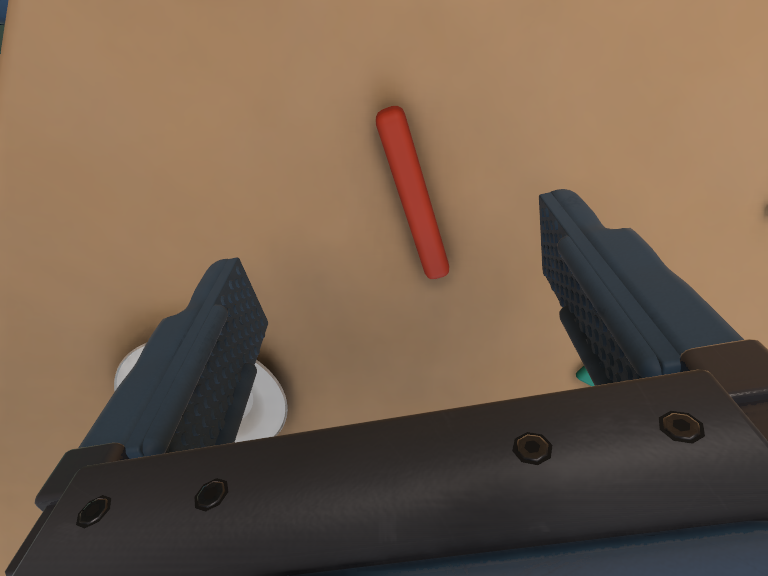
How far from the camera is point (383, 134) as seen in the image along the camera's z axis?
183mm

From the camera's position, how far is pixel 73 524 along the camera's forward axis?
6.5 centimetres

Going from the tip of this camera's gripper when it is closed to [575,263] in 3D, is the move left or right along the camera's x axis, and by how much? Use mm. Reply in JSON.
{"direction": "right", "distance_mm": 42}

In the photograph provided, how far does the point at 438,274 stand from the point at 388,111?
0.076 meters

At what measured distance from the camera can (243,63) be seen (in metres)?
0.180

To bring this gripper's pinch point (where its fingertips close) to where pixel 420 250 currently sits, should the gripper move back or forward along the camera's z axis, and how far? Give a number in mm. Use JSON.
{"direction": "forward", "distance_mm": 58}

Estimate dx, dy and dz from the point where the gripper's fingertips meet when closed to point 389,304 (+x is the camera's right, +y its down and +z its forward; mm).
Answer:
(0, 17, 89)

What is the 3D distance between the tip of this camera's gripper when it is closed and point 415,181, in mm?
55

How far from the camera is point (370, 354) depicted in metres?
0.261

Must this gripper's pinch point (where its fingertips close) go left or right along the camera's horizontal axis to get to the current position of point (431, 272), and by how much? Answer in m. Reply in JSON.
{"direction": "right", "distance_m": 0.019}

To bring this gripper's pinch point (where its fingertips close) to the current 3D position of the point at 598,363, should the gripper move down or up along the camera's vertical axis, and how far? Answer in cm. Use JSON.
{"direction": "down", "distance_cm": 2.6}

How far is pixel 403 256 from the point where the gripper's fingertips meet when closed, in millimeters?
74

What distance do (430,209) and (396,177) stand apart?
0.021 metres

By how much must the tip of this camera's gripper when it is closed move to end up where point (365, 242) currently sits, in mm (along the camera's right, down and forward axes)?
(-11, -14, 69)

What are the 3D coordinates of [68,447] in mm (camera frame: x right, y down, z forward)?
(-206, 104, 306)

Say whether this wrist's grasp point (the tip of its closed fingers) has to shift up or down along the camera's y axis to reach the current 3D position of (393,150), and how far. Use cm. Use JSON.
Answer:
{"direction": "up", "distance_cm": 4.7}

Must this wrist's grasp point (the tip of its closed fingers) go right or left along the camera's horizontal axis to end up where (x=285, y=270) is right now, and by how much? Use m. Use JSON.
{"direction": "left", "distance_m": 0.051}

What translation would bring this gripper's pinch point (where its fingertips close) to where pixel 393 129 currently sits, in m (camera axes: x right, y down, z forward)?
(0.001, -0.053, 0.028)

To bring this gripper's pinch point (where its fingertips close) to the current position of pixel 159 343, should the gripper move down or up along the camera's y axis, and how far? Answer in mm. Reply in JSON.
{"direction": "down", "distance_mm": 22}
